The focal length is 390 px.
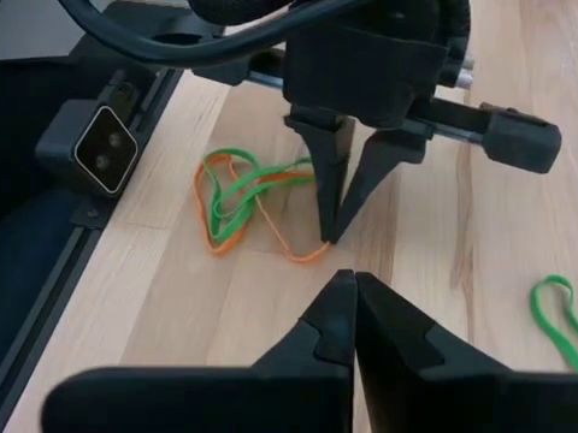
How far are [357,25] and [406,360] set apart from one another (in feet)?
0.373

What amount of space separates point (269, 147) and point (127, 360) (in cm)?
16.0

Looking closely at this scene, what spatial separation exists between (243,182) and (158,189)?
6.0 centimetres

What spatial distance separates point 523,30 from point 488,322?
10.50 inches

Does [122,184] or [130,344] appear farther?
[122,184]

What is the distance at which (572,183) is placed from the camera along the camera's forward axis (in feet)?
0.800

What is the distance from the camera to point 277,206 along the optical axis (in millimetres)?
256

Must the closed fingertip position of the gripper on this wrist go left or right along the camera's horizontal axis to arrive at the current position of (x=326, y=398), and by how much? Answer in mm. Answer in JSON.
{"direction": "left", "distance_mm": 17}

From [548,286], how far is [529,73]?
0.181 m

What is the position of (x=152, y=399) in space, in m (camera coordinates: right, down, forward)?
(-0.012, 0.017, 0.036)

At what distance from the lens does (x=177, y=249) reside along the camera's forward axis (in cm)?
24.7

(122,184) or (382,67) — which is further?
(122,184)

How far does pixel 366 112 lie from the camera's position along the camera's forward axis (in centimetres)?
15.0

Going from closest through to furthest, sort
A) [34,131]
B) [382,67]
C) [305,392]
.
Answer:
[305,392] < [382,67] < [34,131]

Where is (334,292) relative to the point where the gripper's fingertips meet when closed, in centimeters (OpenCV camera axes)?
(-1.0, -0.2, -2.0)

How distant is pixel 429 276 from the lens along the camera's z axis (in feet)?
0.731

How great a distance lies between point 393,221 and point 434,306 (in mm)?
58

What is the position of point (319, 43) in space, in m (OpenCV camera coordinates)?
(0.011, -0.063, 0.141)

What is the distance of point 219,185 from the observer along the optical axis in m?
0.268

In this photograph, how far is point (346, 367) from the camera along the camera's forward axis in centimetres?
5.6

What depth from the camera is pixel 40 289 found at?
243 mm

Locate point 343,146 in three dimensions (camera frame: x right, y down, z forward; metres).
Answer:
(0.030, -0.038, 0.209)

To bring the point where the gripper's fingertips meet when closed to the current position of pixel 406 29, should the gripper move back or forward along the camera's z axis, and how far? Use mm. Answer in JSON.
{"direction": "forward", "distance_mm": 24}

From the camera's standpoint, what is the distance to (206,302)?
0.228 meters

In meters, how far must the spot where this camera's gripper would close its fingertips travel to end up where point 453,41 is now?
0.103

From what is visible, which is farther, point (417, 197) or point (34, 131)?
point (34, 131)

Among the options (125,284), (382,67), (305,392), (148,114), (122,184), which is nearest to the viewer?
(305,392)
